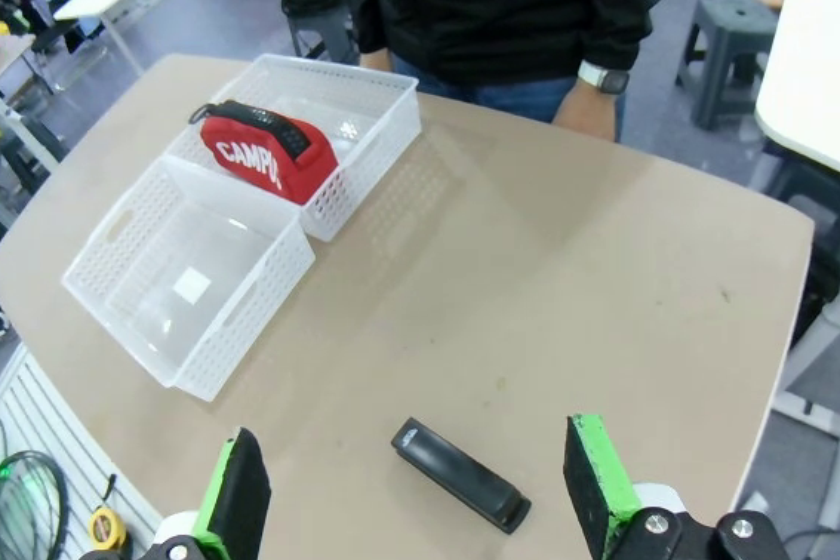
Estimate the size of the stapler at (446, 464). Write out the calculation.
Actual size ≈ 11.9 cm
Opposite edges: (398, 430), (522, 519)
Apparent size = sqrt((522 - 398)^2 + (519 - 430)^2) = 153 px
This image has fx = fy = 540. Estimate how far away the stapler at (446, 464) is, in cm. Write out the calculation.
Depth = focal length * actual size / apparent size = 540 * 11.9 / 153 = 42.0 cm
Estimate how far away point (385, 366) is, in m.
0.488
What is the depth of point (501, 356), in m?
0.474
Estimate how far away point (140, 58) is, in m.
2.807
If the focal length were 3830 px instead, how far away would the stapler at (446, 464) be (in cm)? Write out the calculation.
Depth = focal length * actual size / apparent size = 3830 * 11.9 / 153 = 297.9 cm
